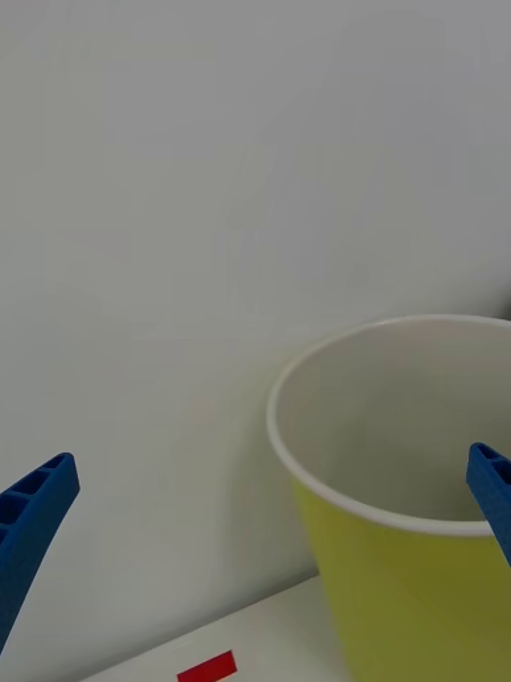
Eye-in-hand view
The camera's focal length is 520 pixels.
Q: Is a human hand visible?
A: No
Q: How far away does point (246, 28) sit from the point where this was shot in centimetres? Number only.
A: 29.3
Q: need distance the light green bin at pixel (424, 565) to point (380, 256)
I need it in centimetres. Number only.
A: 21.8
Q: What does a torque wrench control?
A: How tightly a fastener is turned
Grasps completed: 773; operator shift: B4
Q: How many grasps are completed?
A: 773 grasps are completed.
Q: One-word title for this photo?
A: Container
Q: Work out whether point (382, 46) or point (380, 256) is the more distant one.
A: point (380, 256)
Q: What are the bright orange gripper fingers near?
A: The fingers are blue, not orange.
